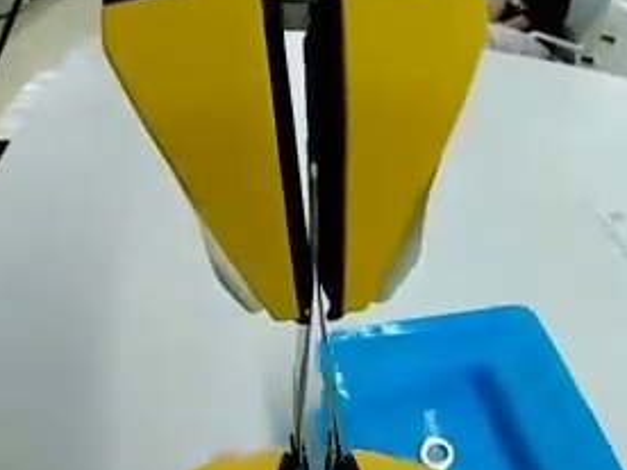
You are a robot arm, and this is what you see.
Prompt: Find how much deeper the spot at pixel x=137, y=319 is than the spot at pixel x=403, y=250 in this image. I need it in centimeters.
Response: 20.6

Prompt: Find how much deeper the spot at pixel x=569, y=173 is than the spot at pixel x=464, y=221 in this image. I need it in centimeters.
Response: 9.0

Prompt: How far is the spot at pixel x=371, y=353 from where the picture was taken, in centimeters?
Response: 22.8

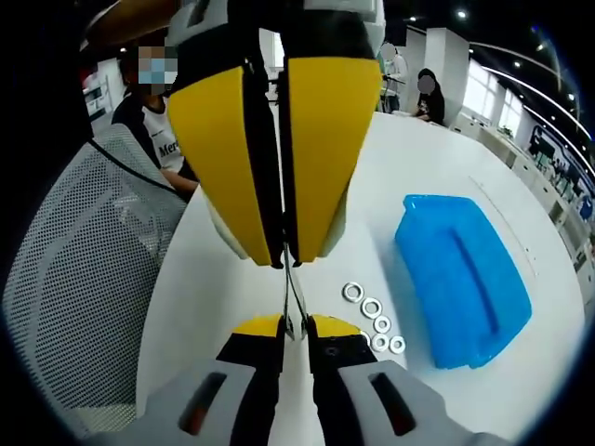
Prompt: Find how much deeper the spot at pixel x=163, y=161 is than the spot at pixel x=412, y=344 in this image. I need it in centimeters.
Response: 42.6

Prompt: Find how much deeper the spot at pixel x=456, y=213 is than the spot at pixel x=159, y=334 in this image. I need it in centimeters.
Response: 6.8

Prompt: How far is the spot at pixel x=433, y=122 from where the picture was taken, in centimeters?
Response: 151.3

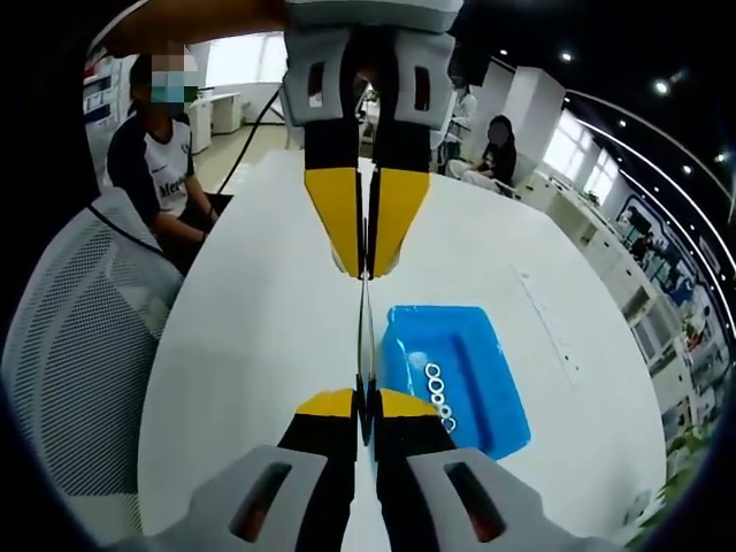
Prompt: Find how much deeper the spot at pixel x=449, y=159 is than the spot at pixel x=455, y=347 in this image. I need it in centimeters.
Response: 196.3

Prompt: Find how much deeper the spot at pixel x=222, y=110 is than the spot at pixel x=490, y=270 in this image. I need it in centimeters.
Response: 216.8

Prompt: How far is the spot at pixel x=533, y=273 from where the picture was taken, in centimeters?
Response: 46.5

